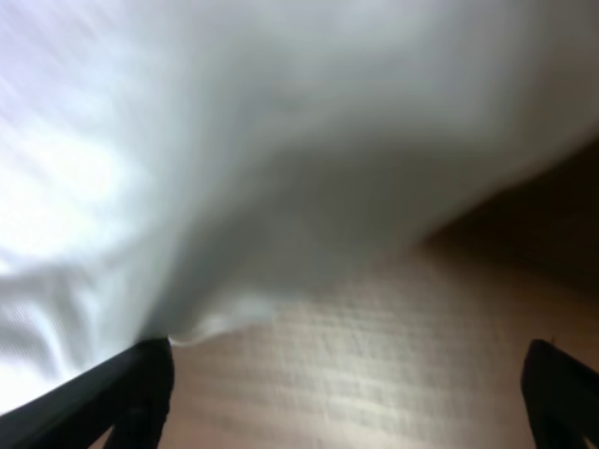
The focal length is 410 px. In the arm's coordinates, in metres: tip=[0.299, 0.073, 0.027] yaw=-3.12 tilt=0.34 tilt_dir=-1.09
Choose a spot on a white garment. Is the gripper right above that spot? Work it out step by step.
White garment: pixel (215, 147)
Spot straight below the gripper: (367, 314)
Offset right in the picture ≈ -0.050 m
Offset up in the picture ≈ 0.054 m
Picture right, in the arm's axes = (cos(yaw), sin(yaw)) = (cos(-3.12), sin(-3.12)) = (-1.000, -0.022)
Picture up, in the arm's axes = (-sin(yaw), cos(yaw)) = (0.022, -1.000)
Move = offset right × picture right + offset up × picture up = -0.050 × (-1.000, -0.022) + 0.054 × (0.022, -1.000) = (0.051, -0.053) m
Target = tip + move = (0.299, 0.073) + (0.051, -0.053) = (0.350, 0.020) m
Distance to move = √(0.051² + (-0.053)²) = 0.074 m
Lined up (within 0.02 m)? 0.074 ≥ 0.02, so no
